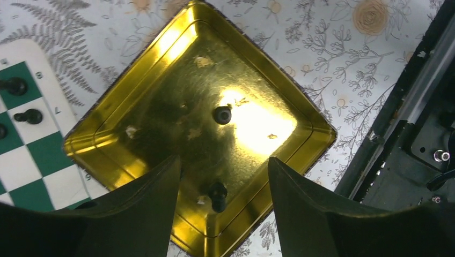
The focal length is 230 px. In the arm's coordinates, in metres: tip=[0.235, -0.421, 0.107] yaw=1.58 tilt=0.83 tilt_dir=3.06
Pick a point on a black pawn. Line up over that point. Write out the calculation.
Black pawn: pixel (32, 116)
Where the gripper would land: (217, 144)
Offset right in the image ~ -0.181 m
Offset up in the image ~ 0.028 m
Image right, in the arm's axes = (cos(yaw), sin(yaw)) = (cos(1.58), sin(1.58)) = (-0.009, 1.000)
Image up, in the arm's axes = (-sin(yaw), cos(yaw)) = (-1.000, -0.009)
Move = offset right * image right + offset up * image up = -0.181 * (-0.009, 1.000) + 0.028 * (-1.000, -0.009) = (-0.026, -0.181) m
New position = tip + move = (0.235, -0.421) + (-0.026, -0.181) = (0.209, -0.602) m
Length of the move = sqrt((-0.026)**2 + (-0.181)**2) = 0.183 m
Lined up before the move (within 0.02 m)? 0.183 >= 0.02, so no
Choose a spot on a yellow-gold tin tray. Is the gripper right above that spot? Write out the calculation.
Yellow-gold tin tray: pixel (201, 70)
Where the gripper would land: (217, 144)
Offset right in the image ~ -0.017 m
Offset up in the image ~ 0.075 m
Image right, in the arm's axes = (cos(yaw), sin(yaw)) = (cos(1.58), sin(1.58)) = (-0.009, 1.000)
Image up, in the arm's axes = (-sin(yaw), cos(yaw)) = (-1.000, -0.009)
Move = offset right * image right + offset up * image up = -0.017 * (-0.009, 1.000) + 0.075 * (-1.000, -0.009) = (-0.075, -0.018) m
New position = tip + move = (0.235, -0.421) + (-0.075, -0.018) = (0.160, -0.439) m
Length of the move = sqrt((-0.075)**2 + (-0.018)**2) = 0.077 m
Lined up (within 0.02 m)? 0.077 >= 0.02, so no
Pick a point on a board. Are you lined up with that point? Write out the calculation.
Board: pixel (46, 184)
Where the gripper would land: (217, 144)
Offset right in the image ~ -0.175 m
Offset up in the image ~ -0.042 m
Image right, in the arm's axes = (cos(yaw), sin(yaw)) = (cos(1.58), sin(1.58)) = (-0.009, 1.000)
Image up, in the arm's axes = (-sin(yaw), cos(yaw)) = (-1.000, -0.009)
Move = offset right * image right + offset up * image up = -0.175 * (-0.009, 1.000) + (-0.042) * (-1.000, -0.009) = (0.044, -0.175) m
New position = tip + move = (0.235, -0.421) + (0.044, -0.175) = (0.279, -0.596) m
Length of the move = sqrt(0.044**2 + (-0.175)**2) = 0.180 m
Lined up (within 0.02 m)? 0.180 >= 0.02, so no
